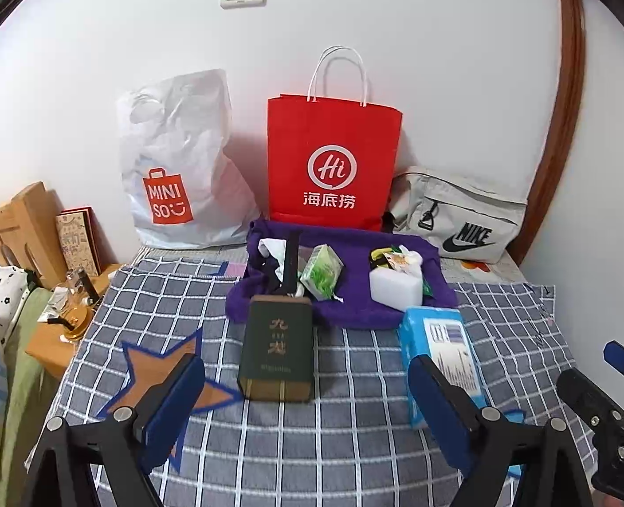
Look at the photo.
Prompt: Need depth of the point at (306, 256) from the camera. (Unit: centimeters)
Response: About 48.9 cm

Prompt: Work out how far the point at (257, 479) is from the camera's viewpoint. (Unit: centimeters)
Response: About 20.5 cm

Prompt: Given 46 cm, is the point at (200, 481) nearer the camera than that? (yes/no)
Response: Yes

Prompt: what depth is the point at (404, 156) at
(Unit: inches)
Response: About 22.3 in

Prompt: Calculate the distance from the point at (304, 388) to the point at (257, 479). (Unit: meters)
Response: About 0.116 m

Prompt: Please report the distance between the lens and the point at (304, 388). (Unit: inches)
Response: About 10.2 in

